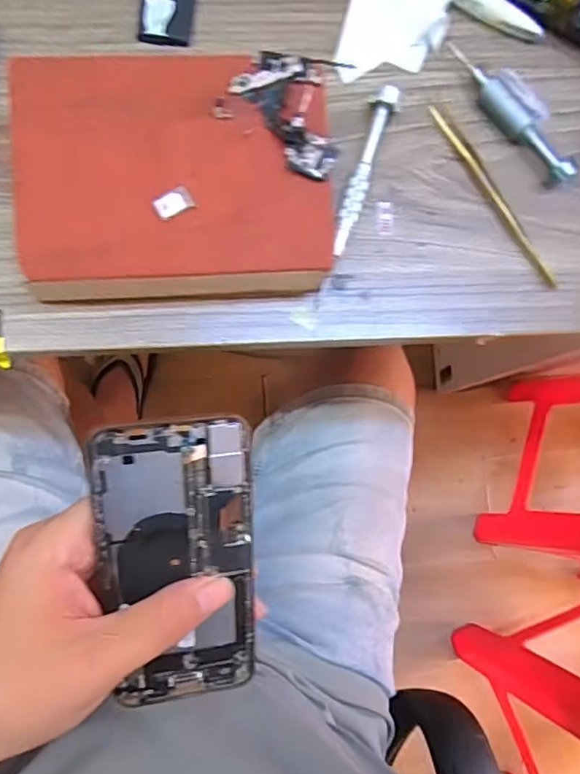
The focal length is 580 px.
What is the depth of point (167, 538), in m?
0.26
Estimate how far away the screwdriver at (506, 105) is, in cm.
34.1
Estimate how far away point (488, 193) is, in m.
0.34
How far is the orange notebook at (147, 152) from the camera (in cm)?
31.1
